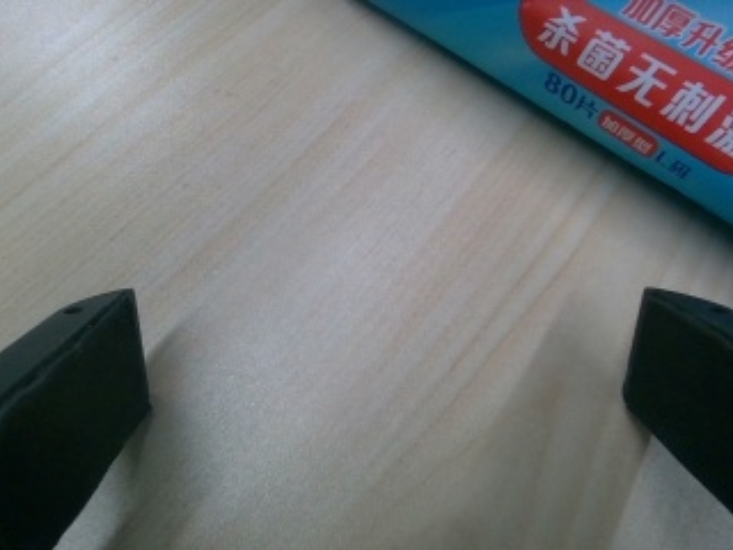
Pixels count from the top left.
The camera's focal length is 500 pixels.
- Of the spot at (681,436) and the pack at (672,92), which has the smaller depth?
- The spot at (681,436)
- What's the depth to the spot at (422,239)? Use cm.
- 11.6 centimetres
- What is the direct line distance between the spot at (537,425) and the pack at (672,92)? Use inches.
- 2.9 inches
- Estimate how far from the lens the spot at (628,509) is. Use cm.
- 9.3 centimetres
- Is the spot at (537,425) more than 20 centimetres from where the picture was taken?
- No
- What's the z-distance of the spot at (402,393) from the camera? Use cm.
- 10.0 centimetres
